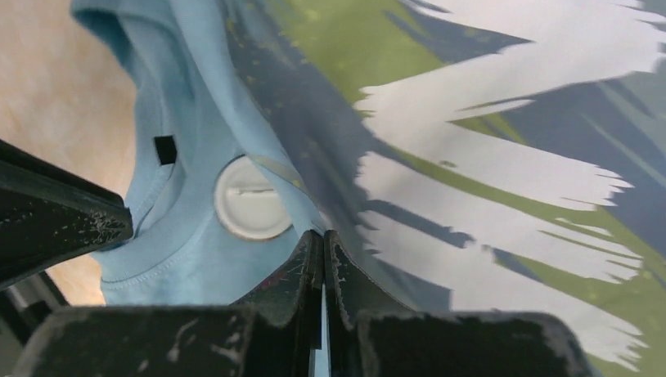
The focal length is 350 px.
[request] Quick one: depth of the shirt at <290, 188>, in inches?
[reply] Roughly 6 in from the viewpoint.
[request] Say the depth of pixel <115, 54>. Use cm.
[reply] 20 cm.
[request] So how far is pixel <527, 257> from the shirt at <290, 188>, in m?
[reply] 0.10 m or so.
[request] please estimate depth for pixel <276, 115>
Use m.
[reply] 0.18 m or so.
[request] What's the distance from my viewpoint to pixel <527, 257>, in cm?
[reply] Depth: 15 cm.
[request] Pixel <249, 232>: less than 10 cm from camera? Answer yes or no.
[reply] no
